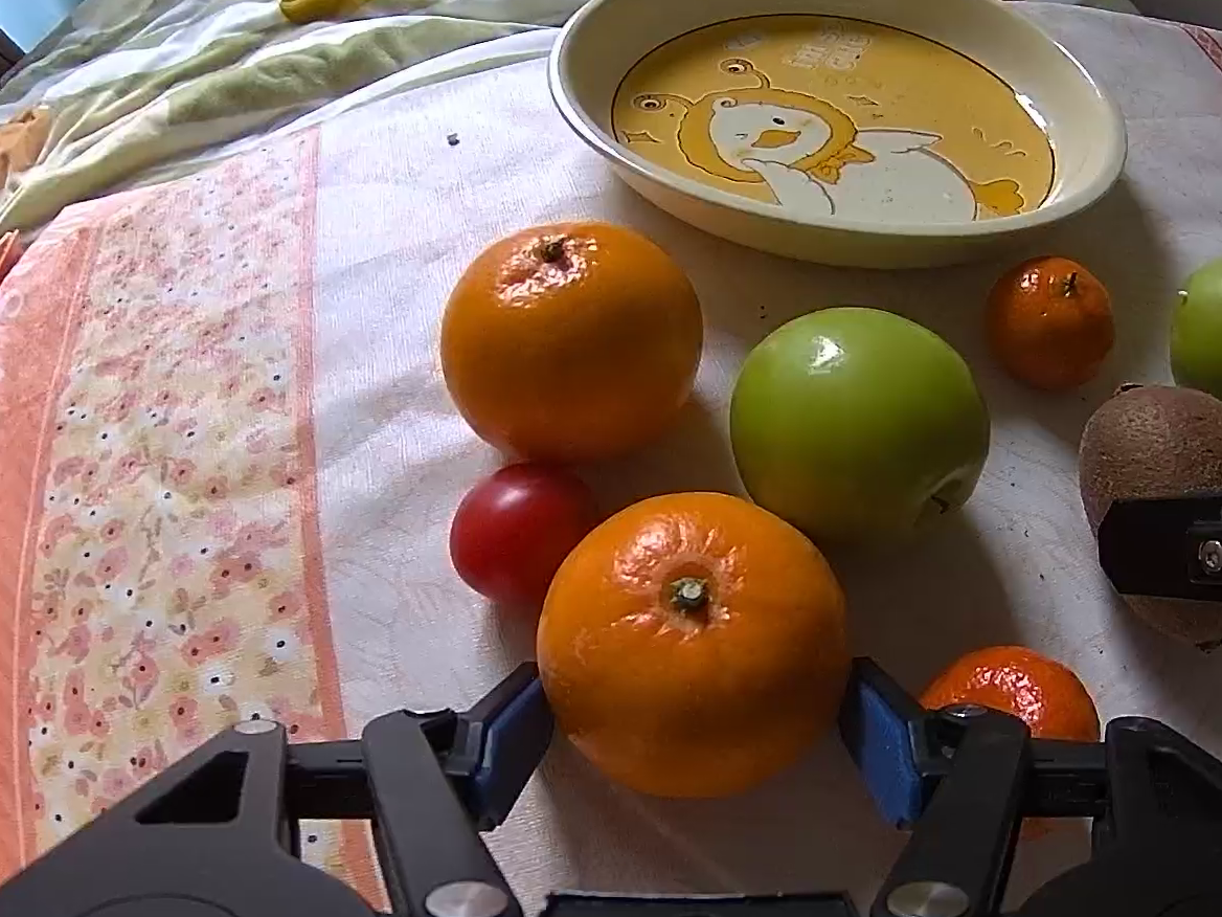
(1) Which is closer to where the photo was taken from, the small orange fruit @ [695, 632] or the cream plate @ [816, 108]?
Solution: the small orange fruit
(2) With the gripper opened to 9 cm, will the small orange fruit @ [695, 632] fit between the fingers? (Y/N)
Solution: Y
(3) i need the depth for the cherry tomato @ [514, 528]
I need it in centimetres.
Solution: 15.9 cm
